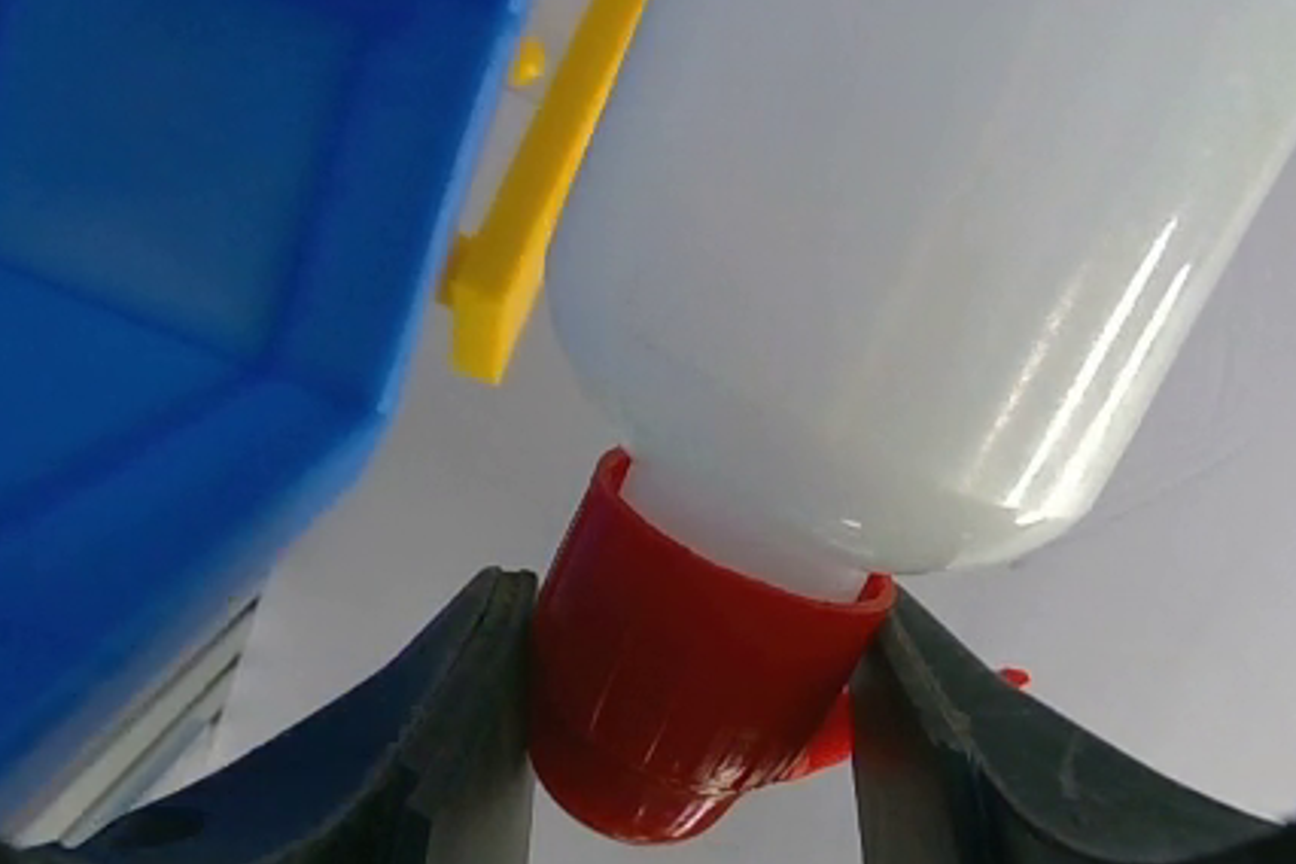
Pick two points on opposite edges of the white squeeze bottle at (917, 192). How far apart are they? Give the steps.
True span ≈ 5.1 cm
Edge pixels: (636, 33), (1179, 340)
Span in the image = √((1179 − 636)² + (340 − 33)²) = 624 px
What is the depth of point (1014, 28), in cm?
8.5
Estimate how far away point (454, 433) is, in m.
0.499
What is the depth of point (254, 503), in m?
0.139
